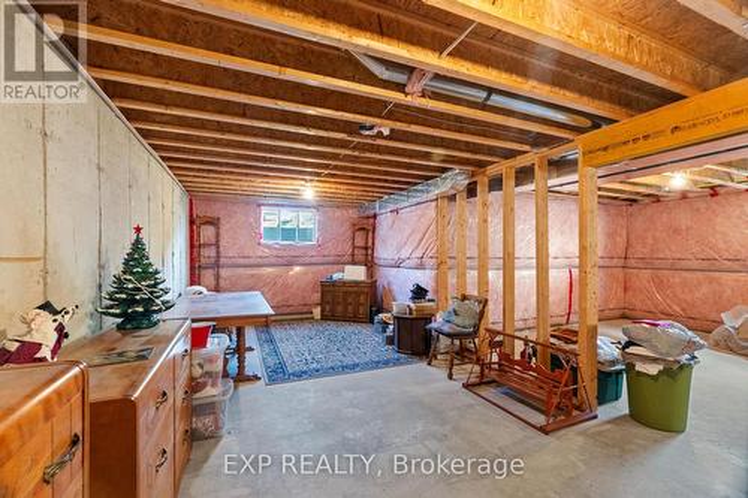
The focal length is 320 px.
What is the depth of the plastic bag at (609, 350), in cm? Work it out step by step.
Endpoints: (608, 336), (609, 369)
Real size ≈ 30.5 cm
Size in pixels = √((609 - 608)² + (369 - 336)²) = 33 px
Depth = focal length × real size / size in pixels = 320 × 30.5 / 33 = 295.8 cm
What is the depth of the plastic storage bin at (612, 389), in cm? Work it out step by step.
Endpoints: (610, 369), (610, 403)
Real size ≈ 31.0 cm
Size in pixels = 403 - 369 = 34 px
Depth = focal length × real size / size in pixels = 320 × 31.0 / 34 = 291.8 cm
